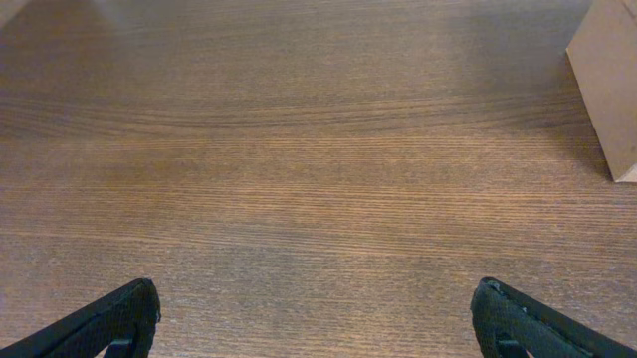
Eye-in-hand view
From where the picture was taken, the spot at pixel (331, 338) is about 18 cm away.
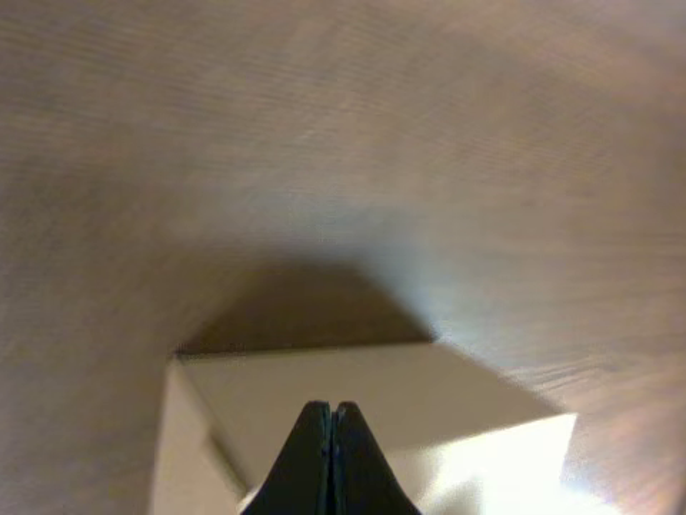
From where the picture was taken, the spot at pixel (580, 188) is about 39 cm away.
